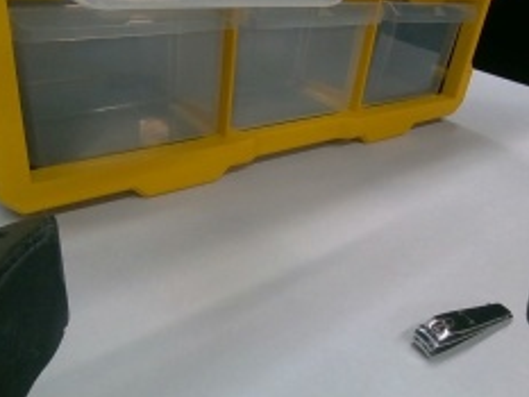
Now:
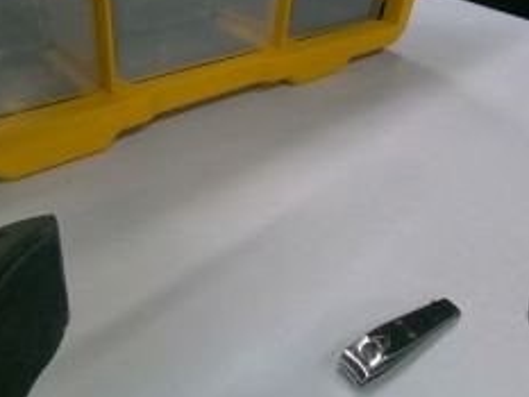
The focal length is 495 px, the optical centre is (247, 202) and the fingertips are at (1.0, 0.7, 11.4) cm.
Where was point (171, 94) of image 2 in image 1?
[268, 141]
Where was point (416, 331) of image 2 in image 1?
[476, 320]
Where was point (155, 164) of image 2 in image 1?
[256, 194]
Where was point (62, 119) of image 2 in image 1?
[188, 152]
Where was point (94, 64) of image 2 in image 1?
[214, 114]
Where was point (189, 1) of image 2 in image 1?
[279, 73]
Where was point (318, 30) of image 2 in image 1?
[387, 99]
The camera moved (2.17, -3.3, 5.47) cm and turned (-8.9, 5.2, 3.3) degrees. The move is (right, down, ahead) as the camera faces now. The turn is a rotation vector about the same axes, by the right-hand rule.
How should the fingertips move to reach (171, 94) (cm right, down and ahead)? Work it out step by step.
Same point in image 1: (268, 141)
Lens distortion: small
Without the rotation = (268, 141) rotated by (8.9, -5.2, -3.3) degrees = (217, 61)
Parallax in x = 217 - 171 = 46 px
Pixels from centre = 217 - 247 = -30 px
Depth = (focal length · move right - pixels from centre · move ahead) / parallax = (495 · 2.17 - (-30) · 5.47) / 46 = (1074.15 - (-164.1)) / 46 = 1238.25 / 46 = 26.9 cm
Right of the camera = (x - centre x) · depth / focal length = (171 - 247) · 26.9 / 495 = -4.1 cm
Down from the camera = (y - centre y) · depth / focal length = (94 - 202) · 26.9 / 495 = -5.9 cm
Offset = (right, down, depth) - fingertips = (-4.1, -5.9, 26.9) - (1.0, 0.7, 11.4) = (-5.1, -6.6, 15.5) cm
Between the fingers? no
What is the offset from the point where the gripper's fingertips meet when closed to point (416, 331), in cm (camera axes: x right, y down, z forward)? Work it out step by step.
Same point in image 1: (476, 320)
Lens distortion: small
Without the rotation = (476, 320) rotated by (8.9, -5.2, -3.3) degrees = (423, 227)
Parallax in y = 227 - 331 = -104 px
Pixels from centre = 227 - 202 = 25 px
Depth = (focal length · move down - pixels from centre · move ahead) / parallax = (495 · (-3.3) - 25 · 5.47) / (-104) = (-1633.5 - 136.75) / (-104) = -1770.25 / (-104) = 17.0 cm
Right of the camera = (x - centre x) · depth / focal length = (416 - 247) · 17.0 / 495 = 5.8 cm
Down from the camera = (y - centre y) · depth / focal length = (331 - 202) · 17.0 / 495 = 4.4 cm
Offset = (right, down, depth) - fingertips = (5.8, 4.4, 17.0) - (1.0, 0.7, 11.4) = (4.8, 3.7, 5.6) cm
Between the fingers? no
